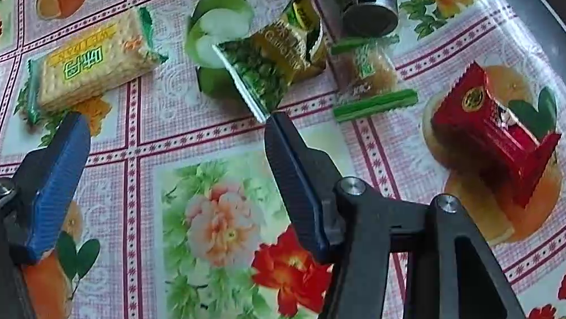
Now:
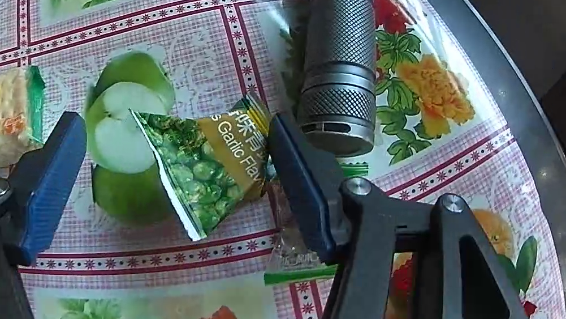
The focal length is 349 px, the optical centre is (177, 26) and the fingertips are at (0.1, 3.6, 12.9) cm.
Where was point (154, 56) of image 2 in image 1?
out of view
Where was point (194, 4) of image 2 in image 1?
out of view
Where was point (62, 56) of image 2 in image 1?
[163, 0]
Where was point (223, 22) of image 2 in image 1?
out of view
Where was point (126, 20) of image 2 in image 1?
out of view
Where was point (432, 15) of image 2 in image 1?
out of view
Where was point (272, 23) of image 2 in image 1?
out of view
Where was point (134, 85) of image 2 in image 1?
[222, 10]
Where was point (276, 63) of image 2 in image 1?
out of view
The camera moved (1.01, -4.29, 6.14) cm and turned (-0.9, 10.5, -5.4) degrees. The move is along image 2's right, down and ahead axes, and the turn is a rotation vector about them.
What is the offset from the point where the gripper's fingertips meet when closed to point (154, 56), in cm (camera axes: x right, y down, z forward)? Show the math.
In image 1: out of view, so can't triangulate
Depth ≈ 17.6 cm
Right of the camera = (x − centre x) × depth ÷ focal length = (154 − 177) × 17.6 ÷ 349 = -1.2 cm
Down from the camera = (y − centre y) × depth ÷ focal length = (56 − 26) × 17.6 ÷ 349 = 1.5 cm
From the fingertips = (right, down, depth) − fingertips = (-1.2, 1.5, 17.6) − (0.1, 3.6, 12.9) = (-1.3, -2.1, 4.7) cm
Is that point where the fingertips would close? no
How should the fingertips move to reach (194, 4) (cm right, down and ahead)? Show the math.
In image 1: out of view, so can't triangulate
Depth ≈ 18.8 cm
Right of the camera = (x − centre x) × depth ÷ focal length = (194 − 177) × 18.8 ÷ 349 = 0.9 cm
Down from the camera = (y − centre y) × depth ÷ focal length = (4 − 26) × 18.8 ÷ 349 = -1.2 cm
From the fingertips = (right, down, depth) − fingertips = (0.9, -1.2, 18.8) − (0.1, 3.6, 12.9) = (0.8, -4.8, 5.9) cm
Is that point where the fingertips would close? no
